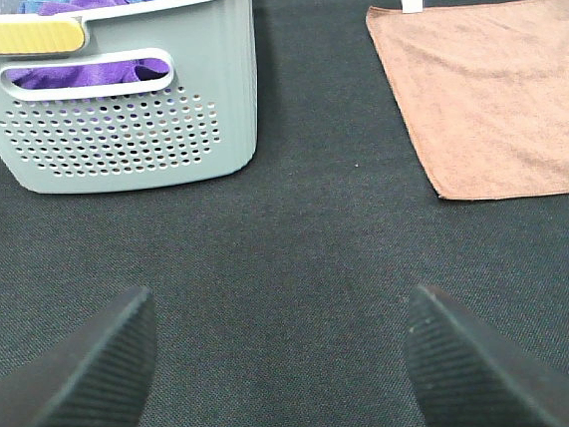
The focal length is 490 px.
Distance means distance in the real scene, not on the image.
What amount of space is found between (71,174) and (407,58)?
1.308 ft

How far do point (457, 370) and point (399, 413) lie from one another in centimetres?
27.3

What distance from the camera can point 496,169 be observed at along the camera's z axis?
0.479m

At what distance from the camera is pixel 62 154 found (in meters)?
0.418

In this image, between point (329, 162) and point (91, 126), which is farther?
point (329, 162)

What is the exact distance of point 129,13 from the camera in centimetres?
31.3

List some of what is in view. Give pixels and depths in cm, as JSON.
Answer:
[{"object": "yellow strip", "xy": [22, 36], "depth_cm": 31.5}]

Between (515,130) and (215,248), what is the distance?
0.331m

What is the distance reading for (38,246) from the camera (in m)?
0.429

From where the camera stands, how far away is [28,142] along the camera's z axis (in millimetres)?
404

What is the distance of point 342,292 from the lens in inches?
15.68

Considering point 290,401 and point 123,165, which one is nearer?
point 290,401

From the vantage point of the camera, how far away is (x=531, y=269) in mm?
410

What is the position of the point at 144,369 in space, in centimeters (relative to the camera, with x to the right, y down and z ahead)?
(-3.1, 3.5, 11.3)

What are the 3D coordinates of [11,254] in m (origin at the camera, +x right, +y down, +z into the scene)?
(-0.233, 0.035, 0.424)

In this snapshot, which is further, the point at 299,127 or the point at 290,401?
the point at 299,127

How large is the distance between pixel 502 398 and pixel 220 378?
0.998 ft

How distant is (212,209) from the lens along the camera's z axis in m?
0.452
